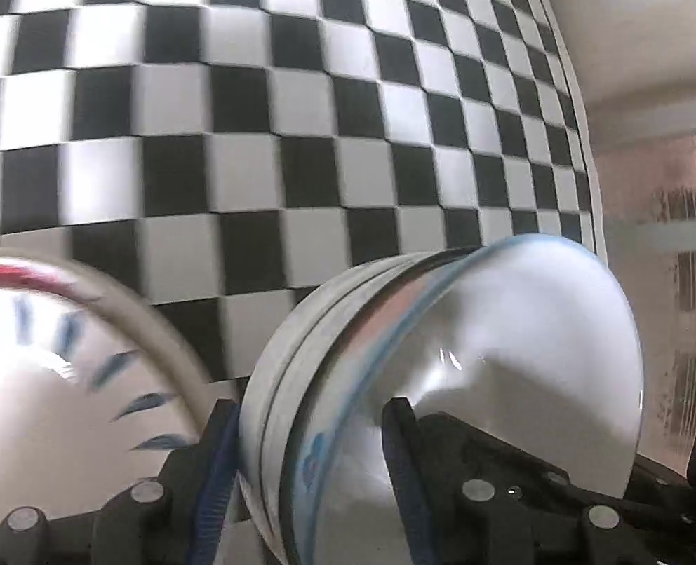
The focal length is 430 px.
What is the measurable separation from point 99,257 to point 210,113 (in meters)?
0.10

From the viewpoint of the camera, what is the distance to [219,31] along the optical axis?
213 millimetres

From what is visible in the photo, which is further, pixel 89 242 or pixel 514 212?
pixel 514 212

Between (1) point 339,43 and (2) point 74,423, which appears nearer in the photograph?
(2) point 74,423

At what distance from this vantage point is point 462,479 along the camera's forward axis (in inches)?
3.16

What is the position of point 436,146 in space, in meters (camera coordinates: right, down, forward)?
(0.064, -0.096, 0.291)

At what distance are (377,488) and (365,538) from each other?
0.77 inches

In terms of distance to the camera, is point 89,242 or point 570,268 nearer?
point 570,268

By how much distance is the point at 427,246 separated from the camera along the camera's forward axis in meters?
0.28

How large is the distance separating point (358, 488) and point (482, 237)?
8.79 inches

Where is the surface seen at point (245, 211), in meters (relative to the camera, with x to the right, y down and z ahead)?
(-0.054, -0.038, 0.220)

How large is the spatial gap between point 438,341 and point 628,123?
0.50 metres

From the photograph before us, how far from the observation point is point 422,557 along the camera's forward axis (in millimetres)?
72

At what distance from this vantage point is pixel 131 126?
189 mm

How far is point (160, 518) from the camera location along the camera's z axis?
6.6 centimetres

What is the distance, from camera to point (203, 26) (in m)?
0.21

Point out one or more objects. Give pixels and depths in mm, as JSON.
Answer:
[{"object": "checkered table", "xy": [169, 101], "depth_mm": 199}, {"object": "bowl", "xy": [450, 382], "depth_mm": 154}, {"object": "plate", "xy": [15, 403], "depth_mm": 151}]

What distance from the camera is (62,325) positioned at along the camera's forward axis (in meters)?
0.15
